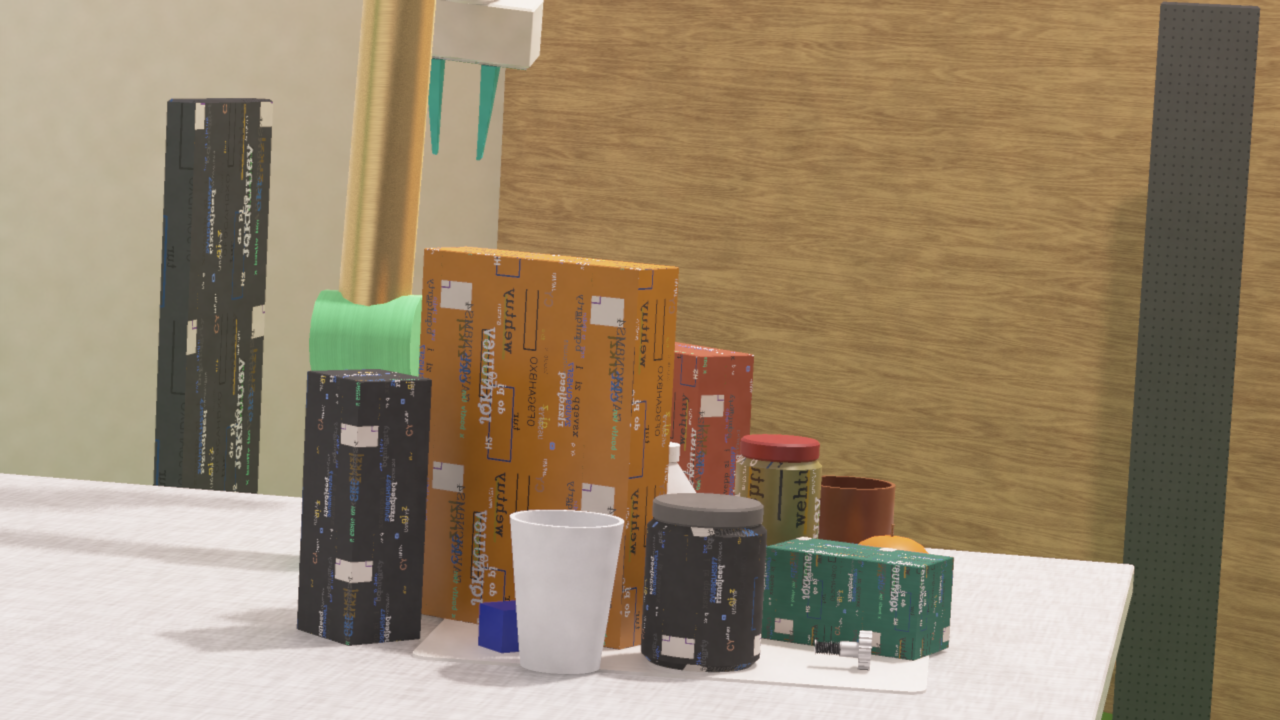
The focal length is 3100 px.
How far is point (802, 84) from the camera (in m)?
5.886
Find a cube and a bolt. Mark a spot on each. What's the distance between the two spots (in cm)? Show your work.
Cube: at (498, 626), depth ≈ 230.5 cm
Bolt: at (849, 649), depth ≈ 230.6 cm
Difference in the image plane ≈ 26.1 cm
Depth difference = 230.6 − 230.5 = 0.1 cm
Distance = √(difference in the image plane² + depth difference²) = √(26.1² + 0.1²) = 26.1 cm
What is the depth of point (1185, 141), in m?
4.793
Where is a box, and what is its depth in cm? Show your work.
Pixel: (858, 596)
Edges: (851, 641), (864, 545)
Span in pixels = √((864 − 851)² + (641 − 545)²) = 97 px
Physical span ≈ 7.7 cm
Depth = focal length × physical span ÷ span in pixels = 3100 × 7.7 ÷ 97 = 246.1 cm
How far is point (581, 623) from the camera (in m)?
2.234
